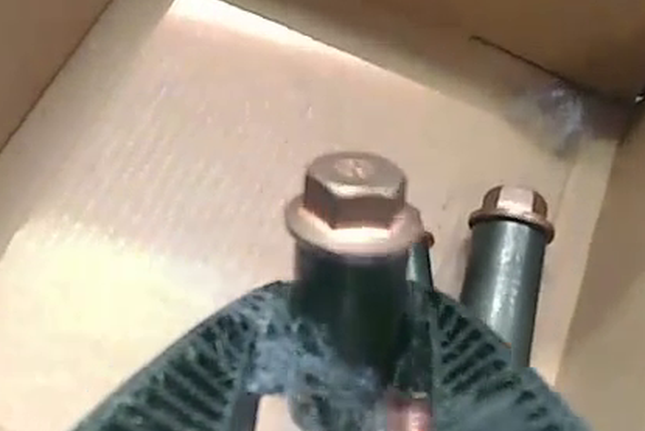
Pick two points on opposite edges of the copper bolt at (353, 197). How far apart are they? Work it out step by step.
Actual size ≈ 1.5 cm
Opposite edges: (353, 153), (353, 255)
Size in the image = 255 - 153 = 102 px
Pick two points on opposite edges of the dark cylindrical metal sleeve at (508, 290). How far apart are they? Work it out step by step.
Actual size ≈ 1.7 cm
Opposite edges: (464, 284), (537, 295)
Size in the image = √((537 - 464)² + (295 - 284)²) = 74 px
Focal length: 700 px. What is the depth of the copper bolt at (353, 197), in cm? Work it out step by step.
Distance = focal length × actual size / size in the image = 700 × 1.5 / 102 = 10.3 cm
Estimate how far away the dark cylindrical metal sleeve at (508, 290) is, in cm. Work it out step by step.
Distance = focal length × actual size / size in the image = 700 × 1.7 / 74 = 16.1 cm
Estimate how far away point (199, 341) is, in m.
0.103
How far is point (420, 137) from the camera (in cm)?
19.2
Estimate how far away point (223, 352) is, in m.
0.102
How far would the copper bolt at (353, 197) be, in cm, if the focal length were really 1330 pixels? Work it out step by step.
Distance = focal length × actual size / size in the image = 1330 × 1.5 / 102 = 19.6 cm
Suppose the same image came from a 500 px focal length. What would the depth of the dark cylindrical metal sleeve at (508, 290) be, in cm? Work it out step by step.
Distance = focal length × actual size / size in the image = 500 × 1.7 / 74 = 11.5 cm
